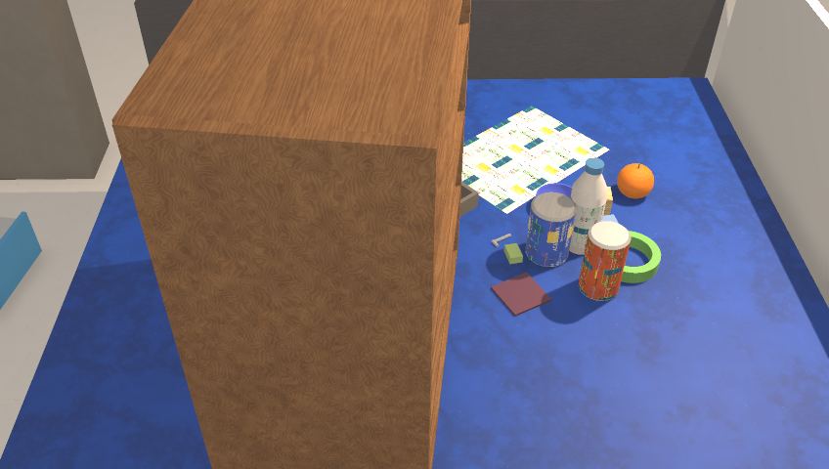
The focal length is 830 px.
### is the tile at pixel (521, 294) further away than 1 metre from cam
Yep

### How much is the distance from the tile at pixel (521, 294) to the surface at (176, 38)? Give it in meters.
It's about 0.74 metres.

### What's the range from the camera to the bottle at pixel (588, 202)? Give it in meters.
1.36 metres from the camera.

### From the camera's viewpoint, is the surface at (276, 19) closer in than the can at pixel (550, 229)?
Yep

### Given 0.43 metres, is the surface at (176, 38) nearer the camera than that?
Nope

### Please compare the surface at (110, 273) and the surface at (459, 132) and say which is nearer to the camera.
The surface at (459, 132), I think.

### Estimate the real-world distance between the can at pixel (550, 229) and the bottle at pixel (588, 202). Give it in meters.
That's roughly 0.08 metres.

